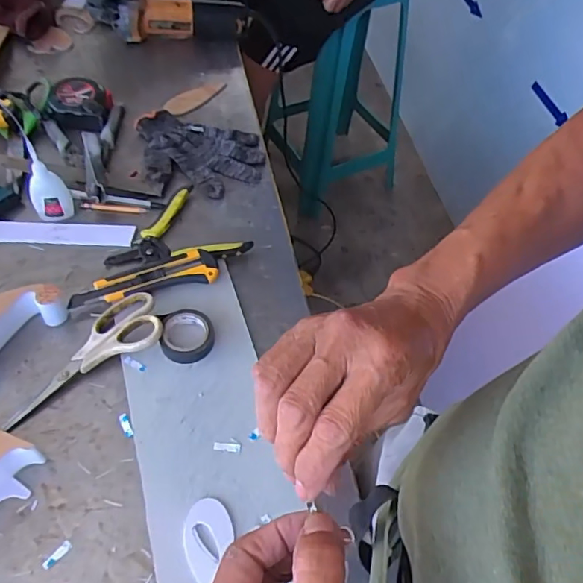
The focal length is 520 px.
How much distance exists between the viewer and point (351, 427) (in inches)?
10.01

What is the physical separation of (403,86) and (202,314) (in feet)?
4.696

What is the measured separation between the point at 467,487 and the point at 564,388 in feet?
0.233

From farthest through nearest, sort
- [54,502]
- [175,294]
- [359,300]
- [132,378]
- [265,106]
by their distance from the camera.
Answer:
[265,106] > [359,300] > [175,294] > [132,378] > [54,502]

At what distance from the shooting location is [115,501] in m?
0.469

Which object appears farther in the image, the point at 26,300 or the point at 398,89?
the point at 398,89

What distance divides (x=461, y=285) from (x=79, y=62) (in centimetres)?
80.1

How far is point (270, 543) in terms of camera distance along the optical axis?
10.38 inches

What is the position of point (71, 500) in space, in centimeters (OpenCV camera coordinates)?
(-19.8, 18.9, 46.9)

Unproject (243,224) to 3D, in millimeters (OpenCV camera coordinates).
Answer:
(-63, -88, 679)

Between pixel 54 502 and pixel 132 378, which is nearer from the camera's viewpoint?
pixel 54 502

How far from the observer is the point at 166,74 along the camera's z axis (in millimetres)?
871

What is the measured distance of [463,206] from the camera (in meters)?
1.970

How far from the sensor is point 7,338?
0.553 meters

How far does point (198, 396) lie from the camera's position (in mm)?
532

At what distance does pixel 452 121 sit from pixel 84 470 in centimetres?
172.8

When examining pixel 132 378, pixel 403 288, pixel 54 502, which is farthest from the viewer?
pixel 132 378

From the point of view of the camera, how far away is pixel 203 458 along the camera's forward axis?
49.2cm

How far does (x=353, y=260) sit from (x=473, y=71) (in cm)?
73.3

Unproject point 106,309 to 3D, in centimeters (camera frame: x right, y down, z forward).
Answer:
(-20.8, 2.0, 58.2)

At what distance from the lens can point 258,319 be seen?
59.6 centimetres

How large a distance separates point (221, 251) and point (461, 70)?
1.399m
